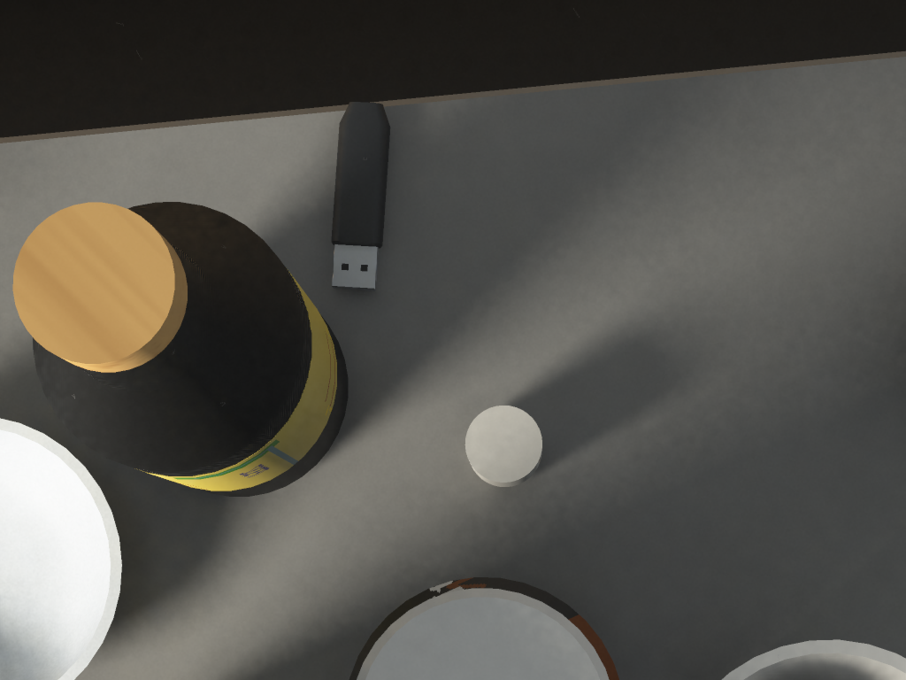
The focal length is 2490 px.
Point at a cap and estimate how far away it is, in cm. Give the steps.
Position in the image: (503, 445)
Opposite edges: (503, 405), (503, 486)
Size in pixels = 486 - 405 = 81 px
True size ≈ 2.1 cm
Distance = focal length × true size / size in pixels = 2490 × 2.1 / 81 = 64.6 cm
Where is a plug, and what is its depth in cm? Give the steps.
Position in the image: (360, 196)
Opposite edges: (353, 289), (366, 103)
Size in pixels = √((366 - 353)² + (289 - 103)²) = 186 px
True size ≈ 5.2 cm
Distance = focal length × true size / size in pixels = 2490 × 5.2 / 186 = 69.6 cm
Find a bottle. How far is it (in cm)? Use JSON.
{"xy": [180, 345], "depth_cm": 48.6}
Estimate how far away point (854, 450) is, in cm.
68.1
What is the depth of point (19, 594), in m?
0.680
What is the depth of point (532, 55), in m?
1.377
